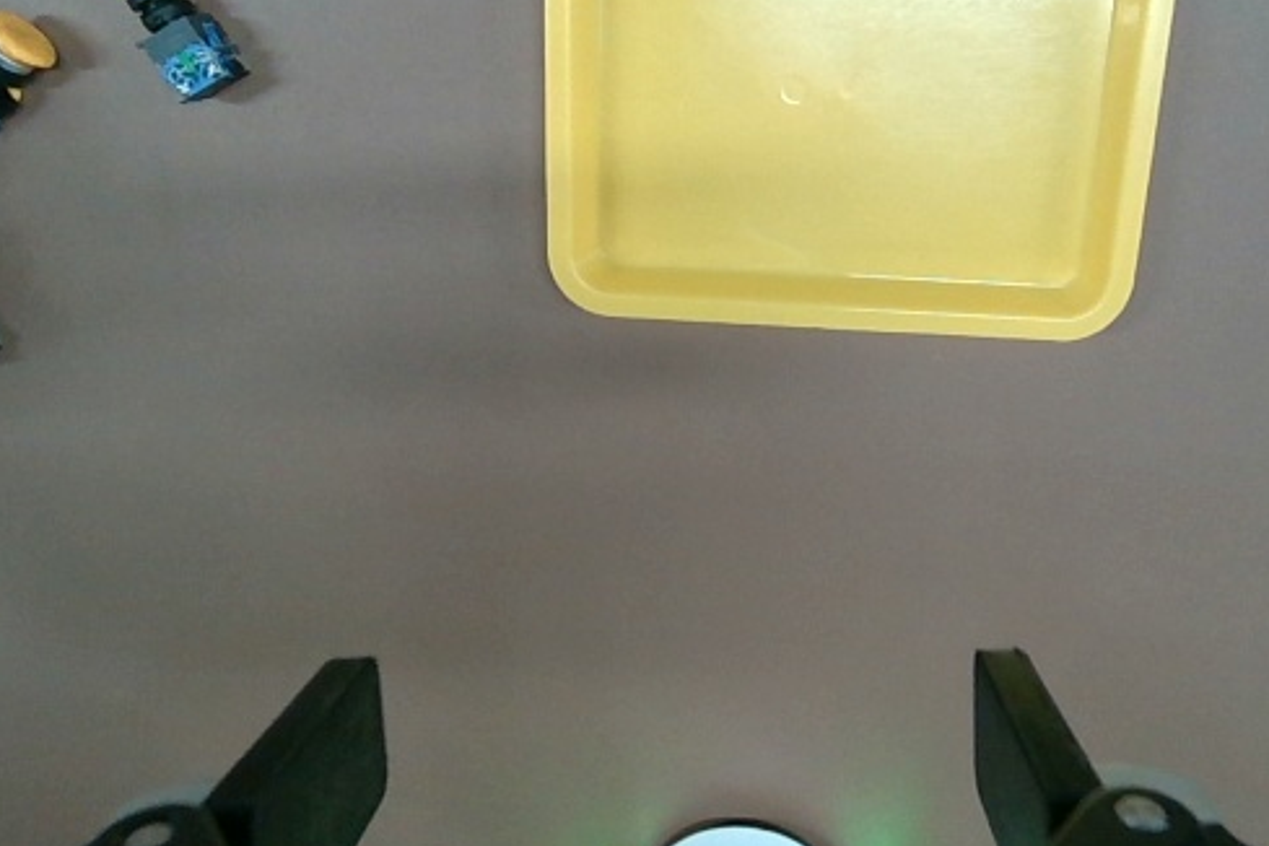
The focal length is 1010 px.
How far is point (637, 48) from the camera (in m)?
0.568
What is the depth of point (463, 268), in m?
0.608
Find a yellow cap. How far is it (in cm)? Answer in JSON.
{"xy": [9, 29], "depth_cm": 56.1}
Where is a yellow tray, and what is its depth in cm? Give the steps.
Location: (857, 66)
Endpoints: (549, 70), (1158, 94)
Size in the image = sqrt((1158 - 549)**2 + (94 - 70)**2) = 609 px
Actual size ~ 32.5 cm
Depth = focal length * actual size / size in the image = 1010 * 32.5 / 609 = 53.9 cm
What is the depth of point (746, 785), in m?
0.689
